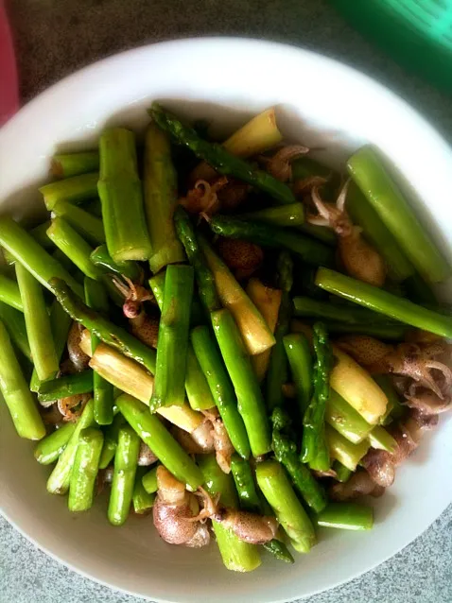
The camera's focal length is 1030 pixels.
Q: how long is the cooked squid piece near (349, 239)
Reply in plain English.
A: Approximately 43 millimeters.
Q: What's the physical length of the asparagus spear near (279, 334)? Reply in plain English.
A: Somewhere around 58 millimeters.
Q: Length of the straight line joining the cooked squid piece near (349, 239) and the asparagus spear near (279, 334)? Reply in plain English.
A: Around 43 millimeters.
